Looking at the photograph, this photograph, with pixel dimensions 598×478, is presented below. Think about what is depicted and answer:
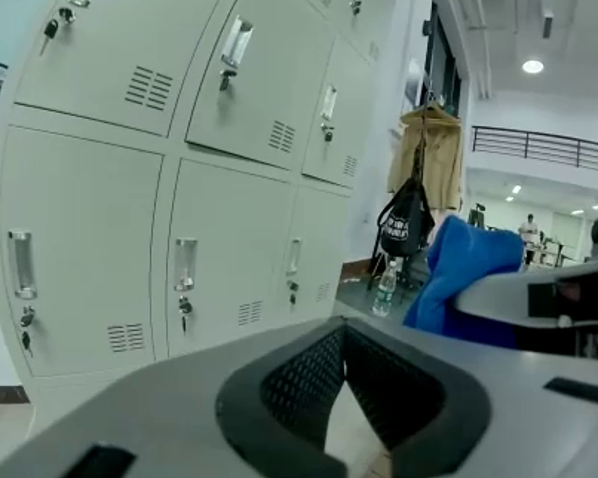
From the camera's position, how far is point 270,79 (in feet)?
1.417

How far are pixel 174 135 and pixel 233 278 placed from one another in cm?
33.3

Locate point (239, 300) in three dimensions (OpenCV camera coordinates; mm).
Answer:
(-150, 155, 571)

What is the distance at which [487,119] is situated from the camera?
4349mm

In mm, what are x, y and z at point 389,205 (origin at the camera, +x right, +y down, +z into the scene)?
(615, -221, 1430)

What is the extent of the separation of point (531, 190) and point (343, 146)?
6.538 m

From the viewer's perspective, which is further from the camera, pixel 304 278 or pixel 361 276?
pixel 361 276

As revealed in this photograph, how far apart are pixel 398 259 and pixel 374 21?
1238 mm

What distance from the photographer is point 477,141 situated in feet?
15.702

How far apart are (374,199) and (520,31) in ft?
17.528

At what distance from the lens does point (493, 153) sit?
14.584 ft

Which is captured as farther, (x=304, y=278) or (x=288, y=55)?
(x=304, y=278)

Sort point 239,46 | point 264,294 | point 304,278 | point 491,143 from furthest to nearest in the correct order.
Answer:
1. point 491,143
2. point 304,278
3. point 264,294
4. point 239,46

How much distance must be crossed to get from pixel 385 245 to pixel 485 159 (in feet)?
19.843

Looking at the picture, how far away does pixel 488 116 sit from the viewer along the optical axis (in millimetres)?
4289

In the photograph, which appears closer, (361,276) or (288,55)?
(288,55)

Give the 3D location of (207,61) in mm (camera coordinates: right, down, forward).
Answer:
(-189, -323, 341)

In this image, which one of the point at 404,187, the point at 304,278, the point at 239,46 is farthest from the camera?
the point at 404,187

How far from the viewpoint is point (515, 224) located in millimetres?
4080

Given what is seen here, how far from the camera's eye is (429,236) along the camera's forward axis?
1393 millimetres

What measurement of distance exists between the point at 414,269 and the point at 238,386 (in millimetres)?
1594

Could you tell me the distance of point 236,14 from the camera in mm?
325

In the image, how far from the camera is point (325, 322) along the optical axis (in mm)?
104
